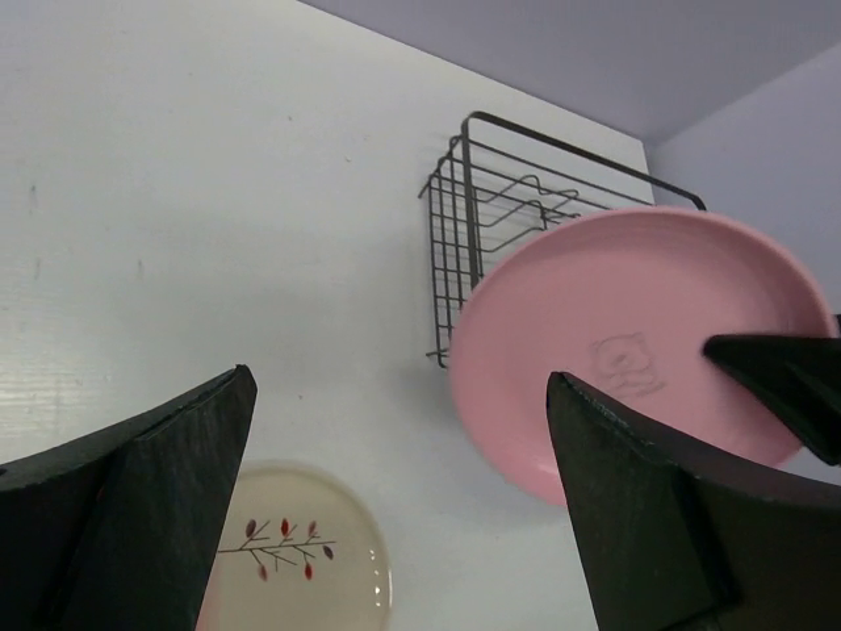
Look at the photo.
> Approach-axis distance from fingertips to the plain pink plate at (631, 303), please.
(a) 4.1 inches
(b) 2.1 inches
(a)
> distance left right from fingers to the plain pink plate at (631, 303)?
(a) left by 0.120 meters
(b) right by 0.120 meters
(b)
